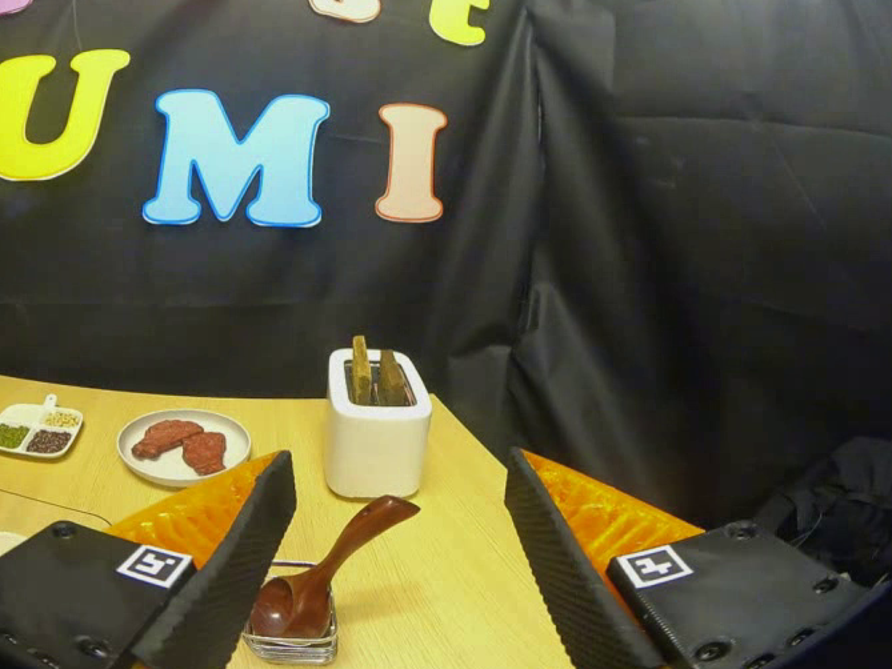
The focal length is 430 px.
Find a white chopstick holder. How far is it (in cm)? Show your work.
Position in the image: (376, 445)
Endpoints: (328, 417), (430, 421)
Span in the image = sqrt((430 - 328)^2 + (421 - 417)^2) = 102 px
Real span ≈ 11.9 cm
Depth = focal length * real span / span in the image = 430 * 11.9 / 102 = 50.2 cm
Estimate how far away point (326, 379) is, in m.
0.953
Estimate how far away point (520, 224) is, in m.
1.045
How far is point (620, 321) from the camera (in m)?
0.843
